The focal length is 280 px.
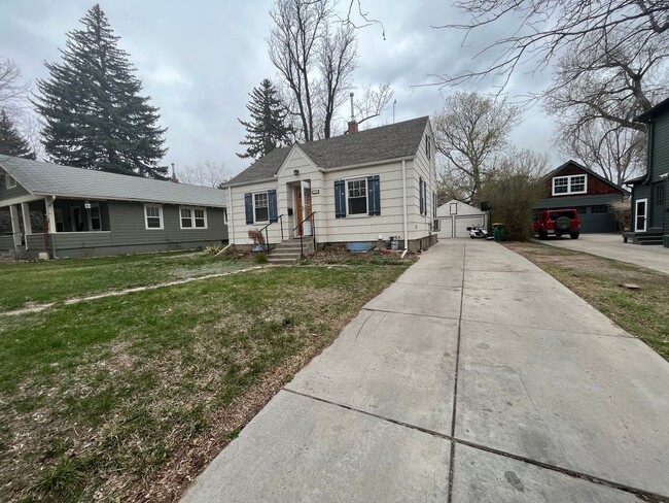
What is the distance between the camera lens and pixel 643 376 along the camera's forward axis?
2330 millimetres

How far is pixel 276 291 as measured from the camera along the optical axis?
5.38 meters

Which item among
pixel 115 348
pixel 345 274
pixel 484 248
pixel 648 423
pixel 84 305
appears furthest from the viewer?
pixel 484 248

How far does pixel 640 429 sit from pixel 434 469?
1.42m

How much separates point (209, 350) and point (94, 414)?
106cm

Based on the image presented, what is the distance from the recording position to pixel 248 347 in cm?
309

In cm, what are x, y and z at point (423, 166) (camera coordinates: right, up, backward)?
(384, 366, -1202)

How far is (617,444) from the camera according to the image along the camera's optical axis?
167cm

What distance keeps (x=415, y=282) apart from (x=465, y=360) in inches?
125

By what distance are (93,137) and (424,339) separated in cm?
3541

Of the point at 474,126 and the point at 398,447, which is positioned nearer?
the point at 398,447

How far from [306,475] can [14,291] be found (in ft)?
27.6

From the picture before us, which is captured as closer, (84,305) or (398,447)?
(398,447)

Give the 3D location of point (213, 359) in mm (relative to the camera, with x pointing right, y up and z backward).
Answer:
(-1228, -1092, -2832)

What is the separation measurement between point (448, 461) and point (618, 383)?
1767mm

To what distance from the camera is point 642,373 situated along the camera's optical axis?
2371 millimetres

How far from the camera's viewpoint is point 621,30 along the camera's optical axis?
3293 mm

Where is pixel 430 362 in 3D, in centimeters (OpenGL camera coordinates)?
(93, -107, -269)

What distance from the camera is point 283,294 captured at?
5.16 m

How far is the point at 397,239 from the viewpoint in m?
9.96

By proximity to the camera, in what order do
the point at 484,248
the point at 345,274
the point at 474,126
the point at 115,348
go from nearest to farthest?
1. the point at 115,348
2. the point at 345,274
3. the point at 484,248
4. the point at 474,126

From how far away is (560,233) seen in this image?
1781 cm
